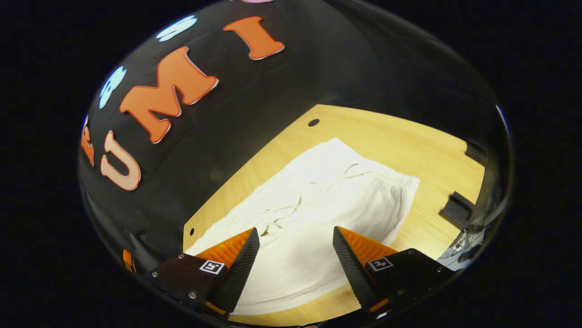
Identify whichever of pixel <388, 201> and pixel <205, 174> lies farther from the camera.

My answer is pixel <205, 174>.

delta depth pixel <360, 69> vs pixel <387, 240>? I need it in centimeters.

That's about 36.6 cm.

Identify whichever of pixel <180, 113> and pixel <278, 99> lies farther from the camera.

Pixel <278, 99> is the farther one.

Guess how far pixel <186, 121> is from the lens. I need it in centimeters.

Maybe 41.2 cm.

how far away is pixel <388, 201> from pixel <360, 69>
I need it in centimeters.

They're about 75.8 cm apart.

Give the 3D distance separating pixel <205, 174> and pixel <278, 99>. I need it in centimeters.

51.1 cm or so.

